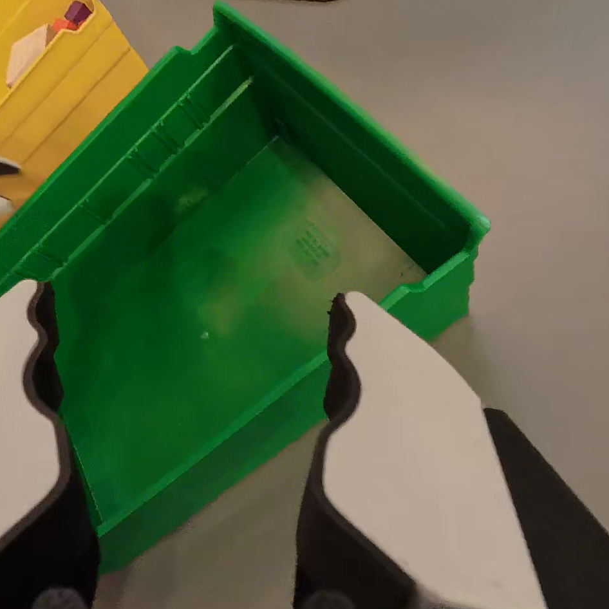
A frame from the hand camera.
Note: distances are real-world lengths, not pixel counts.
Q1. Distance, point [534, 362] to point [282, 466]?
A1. Approximately 13.9 cm.

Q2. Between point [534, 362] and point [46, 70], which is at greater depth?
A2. Point [46, 70], by depth.

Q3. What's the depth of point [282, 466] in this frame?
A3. Maybe 30.1 cm.

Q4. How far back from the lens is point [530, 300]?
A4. Somewhere near 29.1 cm.

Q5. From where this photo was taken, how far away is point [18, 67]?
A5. That's 46.0 cm.

